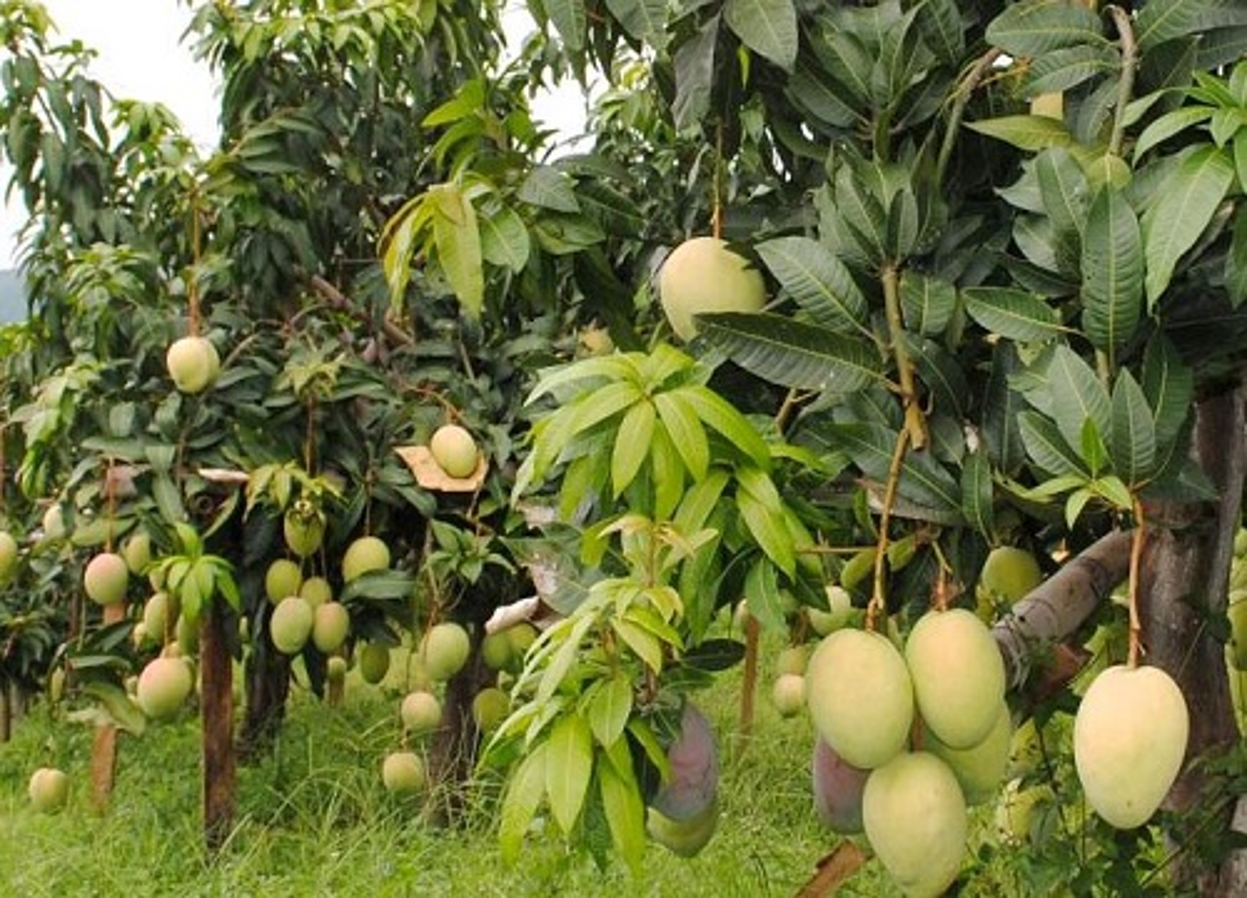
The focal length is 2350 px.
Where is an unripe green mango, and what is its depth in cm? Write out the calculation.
Location: (1131, 742)
Endpoints: (1118, 826), (1141, 667)
Span in pixels = √((1141 - 1118)² + (826 - 667)²) = 161 px
Physical span ≈ 12.5 cm
Distance from the camera = focal length × physical span / span in pixels = 2350 × 12.5 / 161 = 182.5 cm
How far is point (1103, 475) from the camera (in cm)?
182.6
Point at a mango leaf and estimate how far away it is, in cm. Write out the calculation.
Location: (791, 350)
Endpoints: (699, 325), (881, 375)
Span in pixels = √((881 - 699)² + (375 - 325)²) = 189 px
Physical span ≈ 16.0 cm
Distance from the camera = focal length × physical span / span in pixels = 2350 × 16.0 / 189 = 198.9 cm
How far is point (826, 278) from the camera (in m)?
2.011
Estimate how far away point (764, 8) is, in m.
2.065
